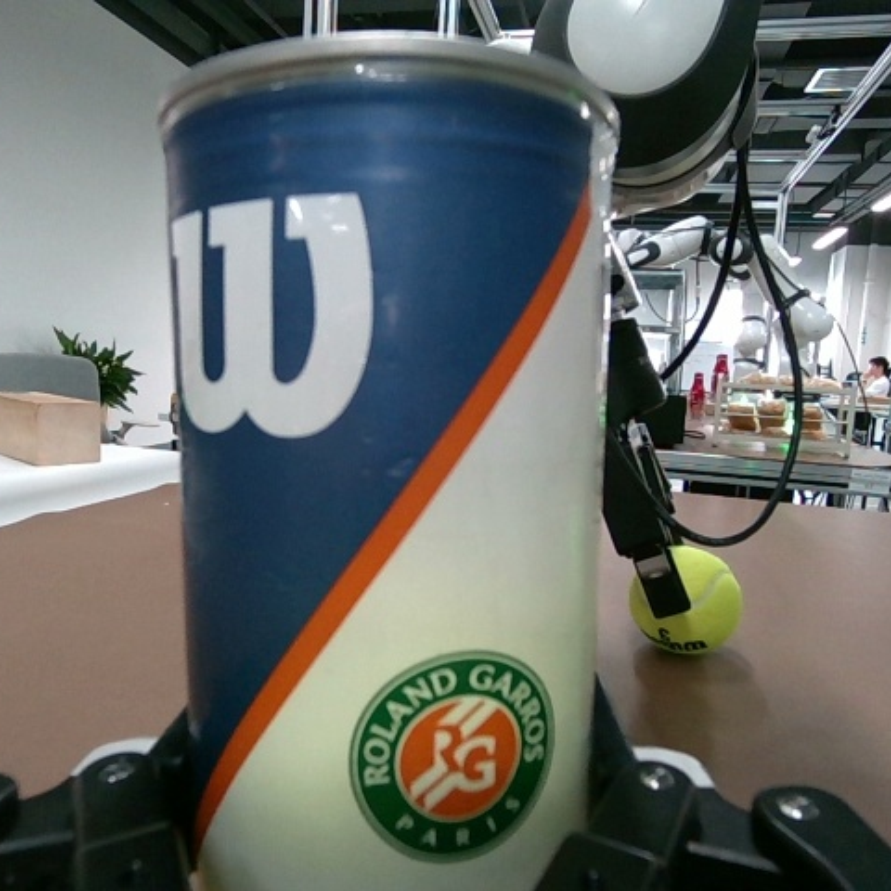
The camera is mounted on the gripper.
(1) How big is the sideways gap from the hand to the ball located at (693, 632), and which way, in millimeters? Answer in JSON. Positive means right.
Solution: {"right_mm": 153}
